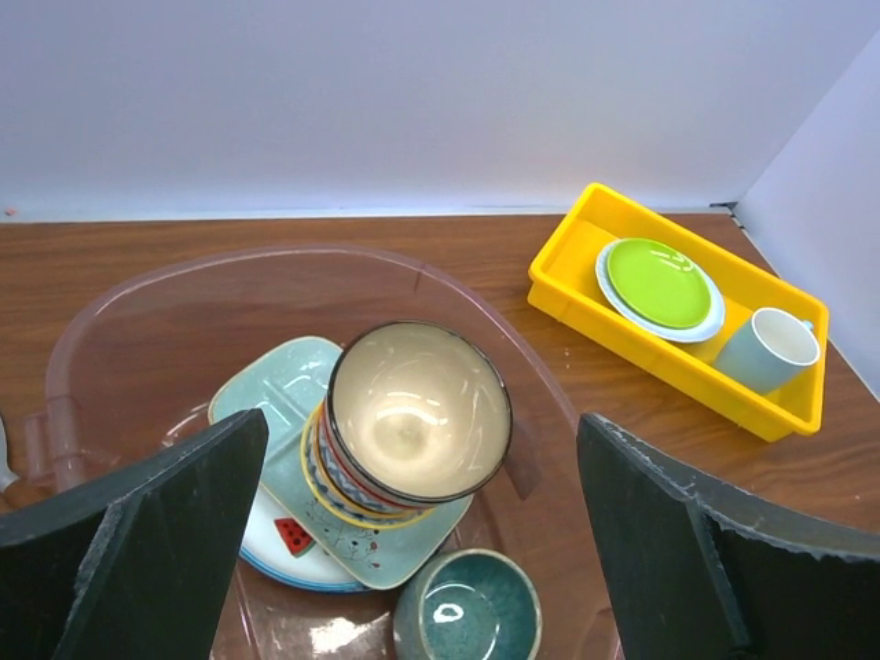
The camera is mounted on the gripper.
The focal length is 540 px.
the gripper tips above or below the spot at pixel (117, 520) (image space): above
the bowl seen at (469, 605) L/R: right
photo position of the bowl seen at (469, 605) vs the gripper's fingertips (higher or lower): lower
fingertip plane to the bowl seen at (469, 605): 4.5 cm
